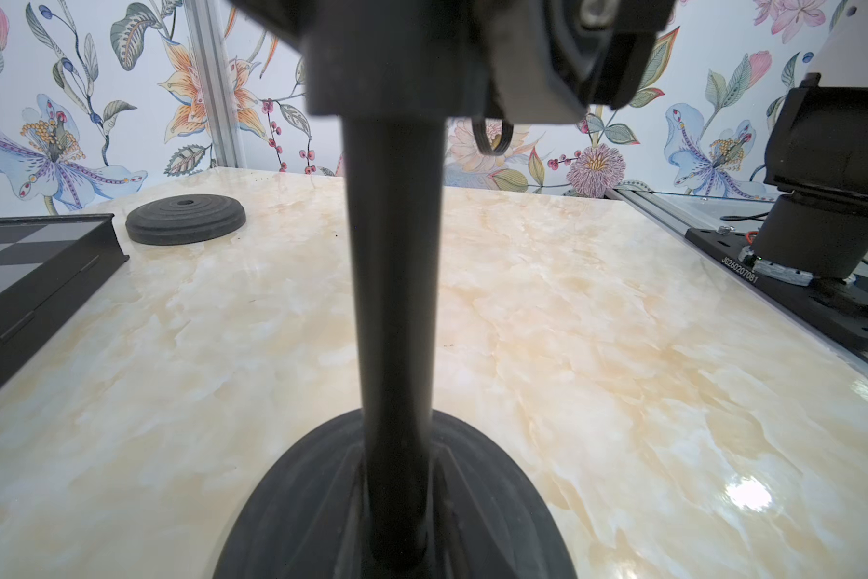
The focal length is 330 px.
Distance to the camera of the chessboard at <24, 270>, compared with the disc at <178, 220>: closer.
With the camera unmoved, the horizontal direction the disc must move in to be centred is right.
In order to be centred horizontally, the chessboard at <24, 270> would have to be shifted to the right.
